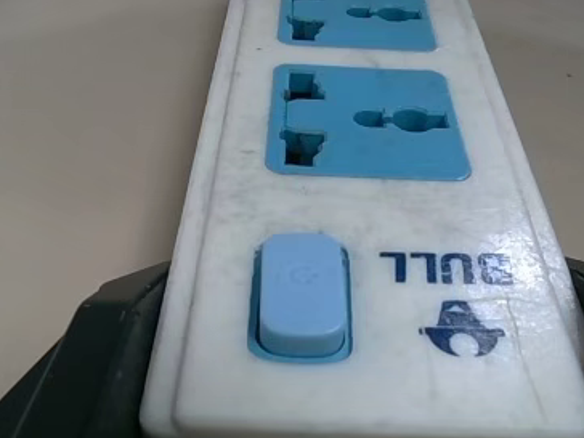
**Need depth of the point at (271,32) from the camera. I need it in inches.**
5.2

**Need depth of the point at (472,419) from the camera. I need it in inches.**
2.7

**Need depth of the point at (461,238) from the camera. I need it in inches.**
3.5

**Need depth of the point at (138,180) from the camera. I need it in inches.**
5.9

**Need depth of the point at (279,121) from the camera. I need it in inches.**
4.3

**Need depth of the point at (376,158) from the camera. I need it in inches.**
4.0

